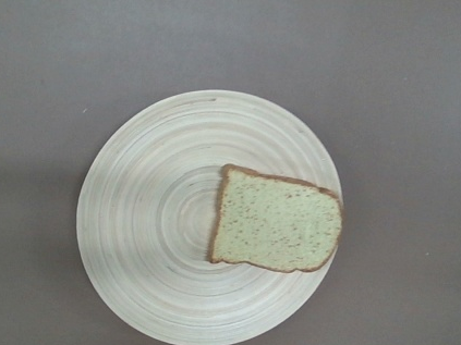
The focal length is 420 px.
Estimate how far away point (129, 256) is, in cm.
48.0
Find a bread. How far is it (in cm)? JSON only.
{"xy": [277, 222], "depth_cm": 47.6}
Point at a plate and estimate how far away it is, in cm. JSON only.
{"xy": [148, 195], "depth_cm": 47.2}
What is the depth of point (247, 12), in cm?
45.2
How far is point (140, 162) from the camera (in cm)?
45.2
